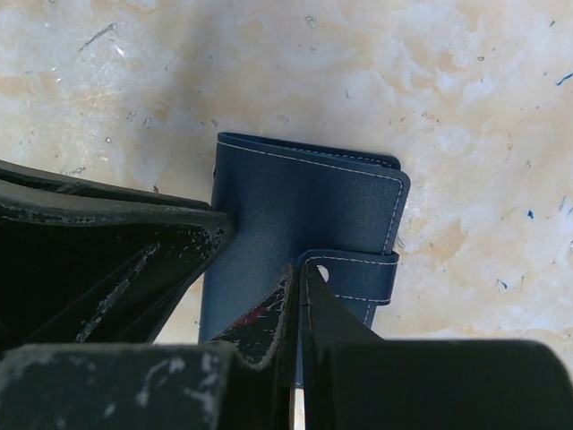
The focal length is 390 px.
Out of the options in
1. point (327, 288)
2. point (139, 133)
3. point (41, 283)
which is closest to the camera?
point (41, 283)

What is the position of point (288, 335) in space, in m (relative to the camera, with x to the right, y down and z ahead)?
(0.001, 0.027, 0.088)

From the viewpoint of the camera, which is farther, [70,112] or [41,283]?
[70,112]

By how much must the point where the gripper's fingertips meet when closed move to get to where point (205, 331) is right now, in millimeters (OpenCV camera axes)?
(-42, 31, 27)

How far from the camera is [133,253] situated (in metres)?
0.112

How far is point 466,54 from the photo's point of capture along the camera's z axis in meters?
0.147

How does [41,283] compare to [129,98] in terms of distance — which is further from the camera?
[129,98]

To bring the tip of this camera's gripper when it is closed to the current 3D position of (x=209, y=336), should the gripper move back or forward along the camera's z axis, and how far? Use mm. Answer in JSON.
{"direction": "forward", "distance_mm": 27}

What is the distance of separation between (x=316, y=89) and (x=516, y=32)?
0.263 ft

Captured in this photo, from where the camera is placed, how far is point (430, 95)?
0.499 ft

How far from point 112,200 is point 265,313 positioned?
0.055m

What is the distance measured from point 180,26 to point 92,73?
0.041 meters

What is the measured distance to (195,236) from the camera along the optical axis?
13.1 cm

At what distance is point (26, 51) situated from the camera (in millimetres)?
162

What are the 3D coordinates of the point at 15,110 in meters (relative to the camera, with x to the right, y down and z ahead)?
(-0.113, -0.044, 0.169)

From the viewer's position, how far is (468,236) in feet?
0.545

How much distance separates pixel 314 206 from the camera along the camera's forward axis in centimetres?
15.0

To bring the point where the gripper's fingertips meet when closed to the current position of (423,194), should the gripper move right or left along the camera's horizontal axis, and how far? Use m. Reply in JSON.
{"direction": "right", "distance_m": 0.053}

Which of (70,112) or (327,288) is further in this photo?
(70,112)

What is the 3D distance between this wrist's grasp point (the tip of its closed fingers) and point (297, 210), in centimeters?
2.3

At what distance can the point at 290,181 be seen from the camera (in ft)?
0.489

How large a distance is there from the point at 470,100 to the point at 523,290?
9.1cm

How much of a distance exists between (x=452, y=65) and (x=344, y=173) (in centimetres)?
6.2

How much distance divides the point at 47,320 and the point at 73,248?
0.018 meters

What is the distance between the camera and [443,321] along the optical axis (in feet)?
0.584

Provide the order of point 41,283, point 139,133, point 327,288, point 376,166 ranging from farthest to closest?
point 139,133 > point 376,166 > point 327,288 > point 41,283

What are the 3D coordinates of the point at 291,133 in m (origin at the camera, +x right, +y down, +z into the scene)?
(0.002, -0.034, 0.161)
